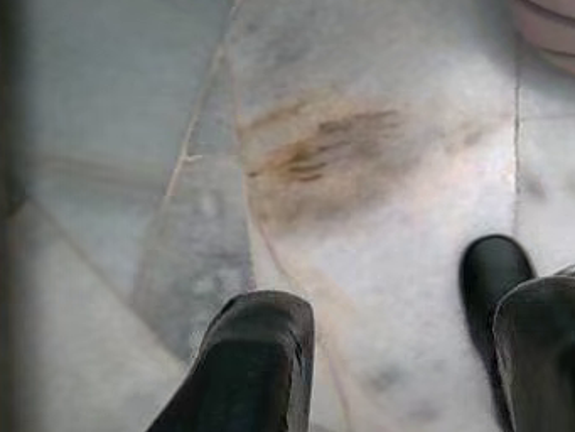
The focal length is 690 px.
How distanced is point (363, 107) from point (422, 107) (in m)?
0.053

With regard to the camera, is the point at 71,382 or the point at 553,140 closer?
the point at 553,140

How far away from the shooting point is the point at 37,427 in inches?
27.69

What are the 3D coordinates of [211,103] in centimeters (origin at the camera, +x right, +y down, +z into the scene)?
(-6.9, -10.3, 66.3)

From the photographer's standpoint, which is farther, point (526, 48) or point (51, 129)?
point (51, 129)

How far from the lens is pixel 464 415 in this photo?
61.3cm

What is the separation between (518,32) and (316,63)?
0.182m

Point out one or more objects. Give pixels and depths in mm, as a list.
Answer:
- brown stain (322,149): 641 mm

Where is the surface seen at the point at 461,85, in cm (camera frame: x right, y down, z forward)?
(15.5, -11.7, 61.4)

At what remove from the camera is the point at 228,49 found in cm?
65.8

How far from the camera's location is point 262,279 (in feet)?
2.147

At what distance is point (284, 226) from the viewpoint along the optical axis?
0.650 m

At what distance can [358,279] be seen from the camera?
0.635m

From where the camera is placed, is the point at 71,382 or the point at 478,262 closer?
the point at 478,262

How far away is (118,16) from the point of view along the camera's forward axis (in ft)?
2.229

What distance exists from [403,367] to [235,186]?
231mm

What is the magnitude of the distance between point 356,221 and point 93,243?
25.7 cm

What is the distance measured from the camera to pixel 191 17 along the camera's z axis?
2.180 feet
